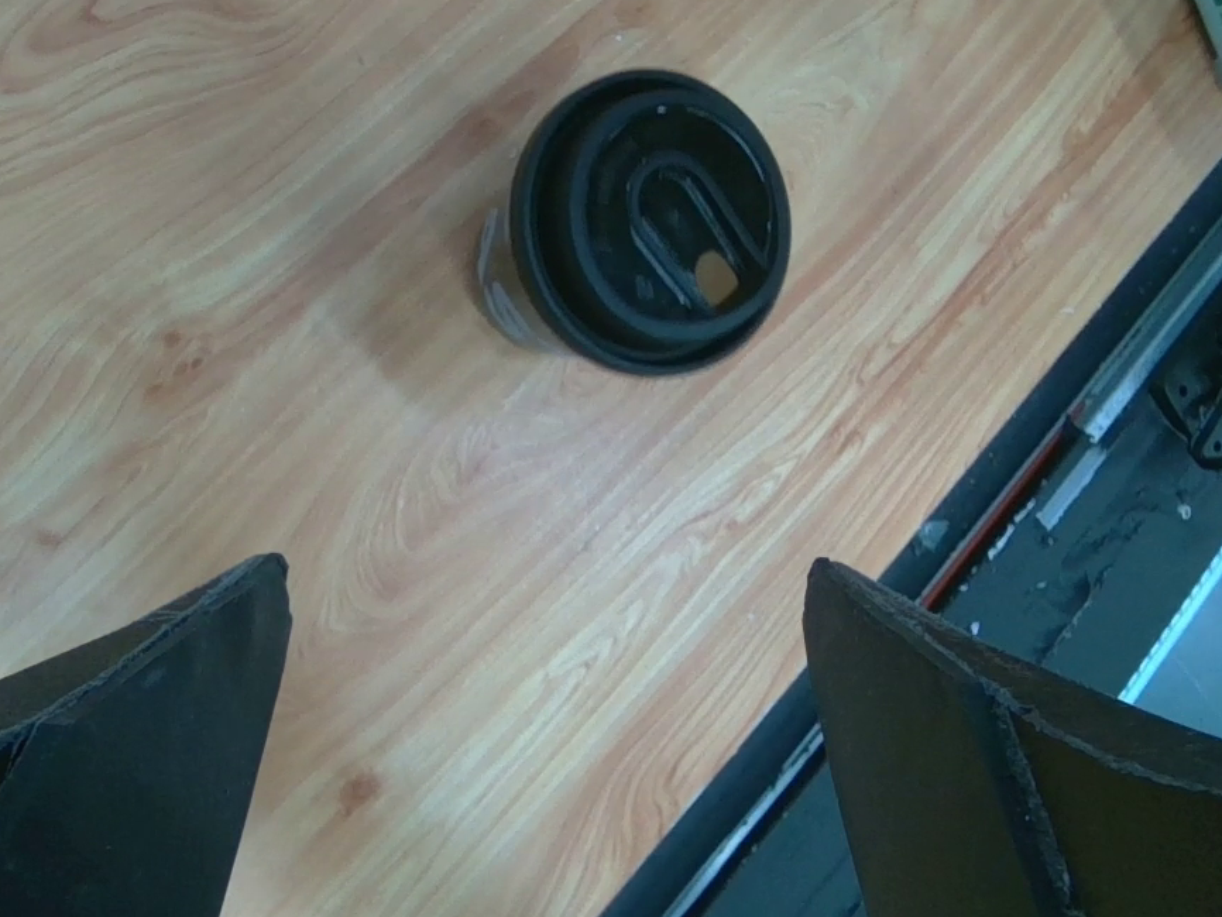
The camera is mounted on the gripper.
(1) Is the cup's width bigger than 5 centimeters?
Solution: yes
